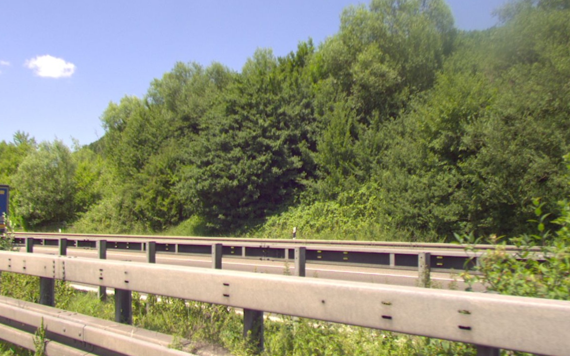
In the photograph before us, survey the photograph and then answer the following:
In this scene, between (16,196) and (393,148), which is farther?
(16,196)

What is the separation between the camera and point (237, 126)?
3275cm

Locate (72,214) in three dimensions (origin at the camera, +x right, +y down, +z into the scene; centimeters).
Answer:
(-2137, 359, 4884)

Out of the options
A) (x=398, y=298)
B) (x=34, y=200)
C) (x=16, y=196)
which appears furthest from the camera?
(x=34, y=200)

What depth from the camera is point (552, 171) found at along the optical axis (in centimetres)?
2011

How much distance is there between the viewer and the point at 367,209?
27485mm

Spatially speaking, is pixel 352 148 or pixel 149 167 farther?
pixel 149 167

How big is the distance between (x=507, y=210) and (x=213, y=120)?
63.4ft

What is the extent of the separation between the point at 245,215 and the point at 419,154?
11252 mm

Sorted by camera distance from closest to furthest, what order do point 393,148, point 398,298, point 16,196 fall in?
point 398,298
point 393,148
point 16,196

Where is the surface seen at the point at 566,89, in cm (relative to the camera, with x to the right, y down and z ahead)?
(1137, -346, 2108)

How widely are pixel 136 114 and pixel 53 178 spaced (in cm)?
993

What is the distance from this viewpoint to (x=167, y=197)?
124ft

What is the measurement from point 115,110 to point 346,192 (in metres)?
36.9

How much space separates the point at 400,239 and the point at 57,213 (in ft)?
116

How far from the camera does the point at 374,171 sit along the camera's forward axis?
28652 millimetres

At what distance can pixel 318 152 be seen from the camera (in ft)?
107

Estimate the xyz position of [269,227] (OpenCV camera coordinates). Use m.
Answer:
(-1.00, 2.99, 30.74)

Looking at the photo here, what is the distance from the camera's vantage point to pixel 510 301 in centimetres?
950

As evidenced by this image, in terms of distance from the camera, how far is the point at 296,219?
30320 mm

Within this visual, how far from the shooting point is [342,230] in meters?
27.2

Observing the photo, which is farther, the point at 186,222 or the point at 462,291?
the point at 186,222

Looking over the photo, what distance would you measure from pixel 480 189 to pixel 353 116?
1028cm
